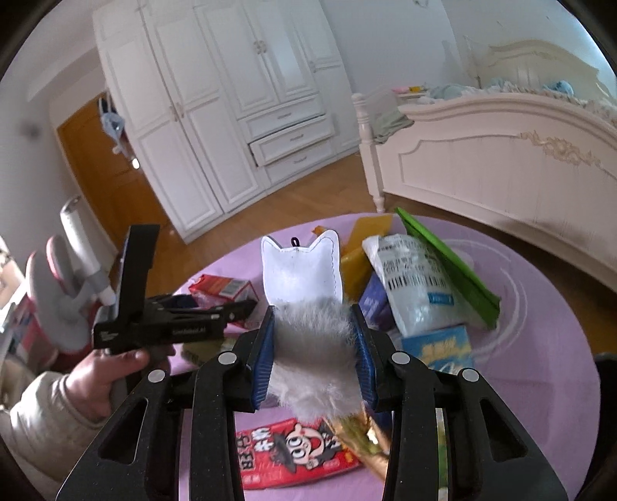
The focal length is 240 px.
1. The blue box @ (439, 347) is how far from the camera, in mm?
118 millimeters
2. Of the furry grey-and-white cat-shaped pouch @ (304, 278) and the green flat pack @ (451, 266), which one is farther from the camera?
the green flat pack
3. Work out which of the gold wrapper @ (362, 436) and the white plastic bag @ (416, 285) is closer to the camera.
the gold wrapper
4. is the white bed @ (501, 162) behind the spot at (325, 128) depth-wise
nope
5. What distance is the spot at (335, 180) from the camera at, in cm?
202.5 centimeters
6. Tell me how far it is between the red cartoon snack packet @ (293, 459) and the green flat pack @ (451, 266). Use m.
0.193 meters
